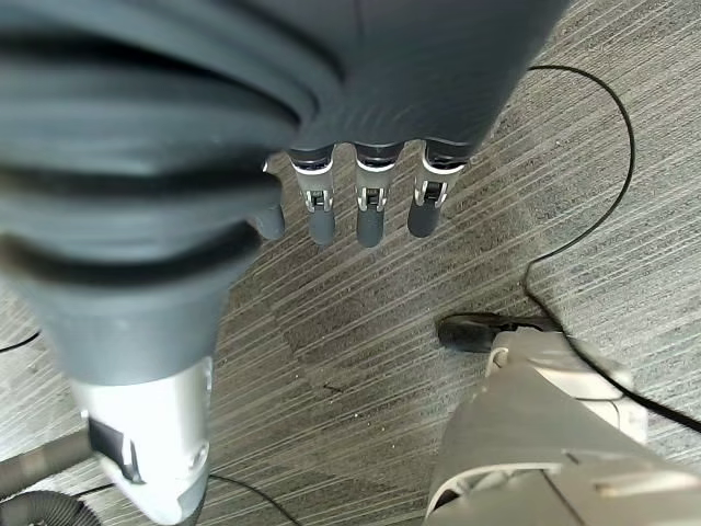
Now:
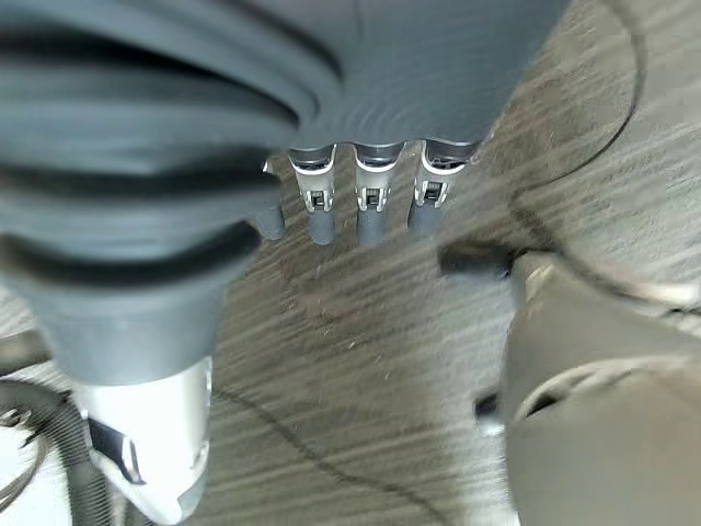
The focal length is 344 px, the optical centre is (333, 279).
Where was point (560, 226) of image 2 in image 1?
[552, 297]
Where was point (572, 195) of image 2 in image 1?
[559, 267]
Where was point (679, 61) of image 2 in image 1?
[654, 139]
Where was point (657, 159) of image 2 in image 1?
[642, 232]
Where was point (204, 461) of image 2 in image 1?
on the gripper
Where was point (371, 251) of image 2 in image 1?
[373, 320]
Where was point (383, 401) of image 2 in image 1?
[392, 474]
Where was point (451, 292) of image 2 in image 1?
[451, 361]
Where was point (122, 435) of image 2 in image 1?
on the gripper
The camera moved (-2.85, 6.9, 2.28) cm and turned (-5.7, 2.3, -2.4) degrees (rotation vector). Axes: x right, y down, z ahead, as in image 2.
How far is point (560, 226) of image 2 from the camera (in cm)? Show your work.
Same point in image 1: (552, 297)
Lens distortion: small
Corrected for the turn = (552, 297) rotated by (5.7, -2.3, 2.4) degrees = (533, 271)
Shift in y = 271 - 226 = 45 px
Pixels from centre = 271 - 279 = -8 px
Depth = (focal length · move down - pixels from centre · move ahead) / shift = (344 · 6.9 - (-8) · 2.28) / 45 = (2373.6 - (-18.24)) / 45 = 2391.84 / 45 = 53.2 cm
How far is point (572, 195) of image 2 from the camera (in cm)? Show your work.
Same point in image 1: (559, 267)
Lens distortion: small
Corrected for the turn = (559, 267) rotated by (5.7, -2.3, 2.4) degrees = (542, 242)
Shift in y = 242 - 195 = 47 px
Pixels from centre = 242 - 279 = -37 px
Depth = (focal length · move down - pixels from centre · move ahead) / shift = (344 · 6.9 - (-37) · 2.28) / 47 = (2373.6 - (-84.36)) / 47 = 2457.96 / 47 = 52.3 cm
